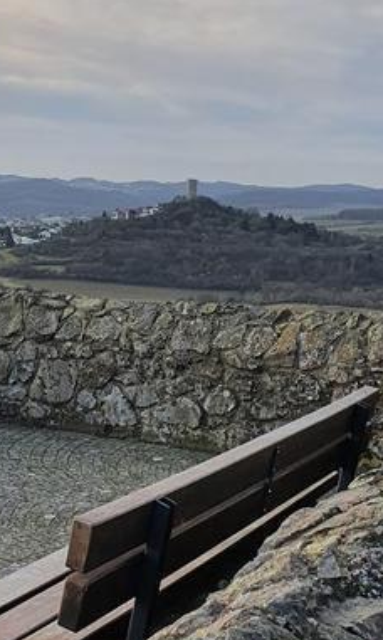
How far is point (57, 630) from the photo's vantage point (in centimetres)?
345

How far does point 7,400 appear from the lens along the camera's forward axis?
863cm

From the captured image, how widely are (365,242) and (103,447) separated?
275 inches

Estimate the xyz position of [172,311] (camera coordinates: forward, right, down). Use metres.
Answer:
(8.31, -0.16, -0.07)

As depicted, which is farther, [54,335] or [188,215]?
[188,215]

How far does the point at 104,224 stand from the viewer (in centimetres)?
1311

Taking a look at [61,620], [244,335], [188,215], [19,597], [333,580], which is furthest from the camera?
[188,215]

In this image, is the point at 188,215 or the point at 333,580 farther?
the point at 188,215

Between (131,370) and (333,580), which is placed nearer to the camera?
(333,580)

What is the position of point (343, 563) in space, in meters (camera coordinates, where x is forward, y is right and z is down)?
(2.20, 0.32, 0.51)

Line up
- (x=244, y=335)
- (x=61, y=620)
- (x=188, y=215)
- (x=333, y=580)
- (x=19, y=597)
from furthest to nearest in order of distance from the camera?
(x=188, y=215) > (x=244, y=335) > (x=19, y=597) > (x=61, y=620) > (x=333, y=580)

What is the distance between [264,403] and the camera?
25.9 feet

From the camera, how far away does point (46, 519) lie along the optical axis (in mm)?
6343

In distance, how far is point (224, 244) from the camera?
39.8 feet

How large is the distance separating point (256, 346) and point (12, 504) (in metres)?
2.30

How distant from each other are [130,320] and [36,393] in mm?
1033

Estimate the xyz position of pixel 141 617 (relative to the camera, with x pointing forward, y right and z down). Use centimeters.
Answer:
(342, -16, 98)

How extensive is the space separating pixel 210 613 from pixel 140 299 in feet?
21.2

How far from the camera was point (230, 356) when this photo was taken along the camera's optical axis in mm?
7962

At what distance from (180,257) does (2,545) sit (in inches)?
226

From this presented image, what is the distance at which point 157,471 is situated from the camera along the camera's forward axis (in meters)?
7.59

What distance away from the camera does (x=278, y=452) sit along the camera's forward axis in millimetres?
4420

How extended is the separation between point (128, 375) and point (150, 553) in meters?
5.00
